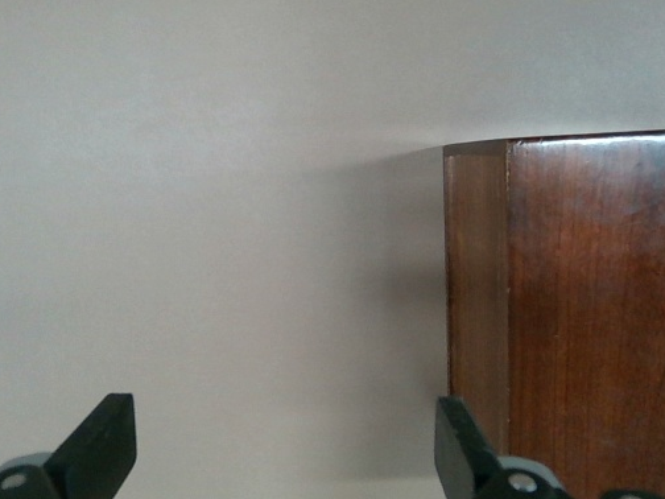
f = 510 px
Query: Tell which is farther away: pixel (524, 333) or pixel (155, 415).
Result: pixel (155, 415)
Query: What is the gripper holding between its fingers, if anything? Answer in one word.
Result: Nothing
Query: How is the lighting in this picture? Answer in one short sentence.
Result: The light is soft and rather dim, with a blurry shadow on the pale surface.
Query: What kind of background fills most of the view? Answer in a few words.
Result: A plain, pale greyish-beige surface
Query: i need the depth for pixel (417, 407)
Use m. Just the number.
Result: 0.637
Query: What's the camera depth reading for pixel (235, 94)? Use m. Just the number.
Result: 0.570
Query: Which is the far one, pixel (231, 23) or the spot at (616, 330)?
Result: pixel (231, 23)
